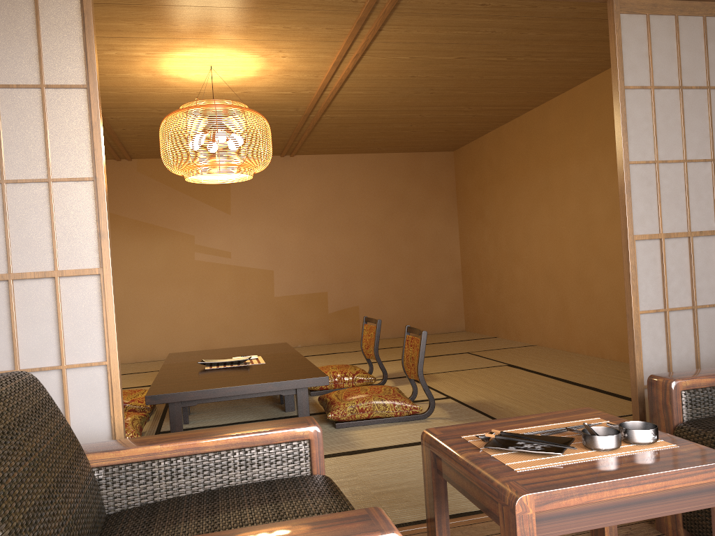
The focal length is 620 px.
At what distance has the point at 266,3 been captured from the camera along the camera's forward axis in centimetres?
353

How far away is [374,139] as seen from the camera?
741 cm

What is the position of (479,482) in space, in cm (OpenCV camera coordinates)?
(26, 43, 132)

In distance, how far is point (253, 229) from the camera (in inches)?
313

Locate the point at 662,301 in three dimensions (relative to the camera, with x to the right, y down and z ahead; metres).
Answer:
(1.35, 0.09, 2.73)

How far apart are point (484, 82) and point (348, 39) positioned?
1.72m

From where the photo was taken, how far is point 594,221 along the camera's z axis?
557 cm

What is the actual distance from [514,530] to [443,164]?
25.3ft

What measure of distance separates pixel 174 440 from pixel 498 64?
4224mm

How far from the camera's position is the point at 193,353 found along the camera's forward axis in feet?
16.7

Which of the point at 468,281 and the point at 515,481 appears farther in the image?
the point at 468,281

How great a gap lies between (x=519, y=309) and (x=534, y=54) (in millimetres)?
3147

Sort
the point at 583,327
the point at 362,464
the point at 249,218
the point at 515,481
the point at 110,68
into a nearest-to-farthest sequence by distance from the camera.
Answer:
the point at 515,481 < the point at 362,464 < the point at 110,68 < the point at 583,327 < the point at 249,218

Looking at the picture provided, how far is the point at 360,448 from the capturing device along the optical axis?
3.29 meters

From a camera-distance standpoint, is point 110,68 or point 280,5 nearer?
point 280,5

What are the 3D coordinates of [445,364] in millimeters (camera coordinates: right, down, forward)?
(827, 796, 5841)

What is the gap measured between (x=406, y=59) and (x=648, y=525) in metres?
3.61

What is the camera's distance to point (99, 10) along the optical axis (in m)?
3.47

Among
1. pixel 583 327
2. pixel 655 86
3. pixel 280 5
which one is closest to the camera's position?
pixel 655 86

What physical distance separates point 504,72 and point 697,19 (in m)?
1.74

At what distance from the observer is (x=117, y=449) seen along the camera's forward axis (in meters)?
1.60

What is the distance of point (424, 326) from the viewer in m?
8.48
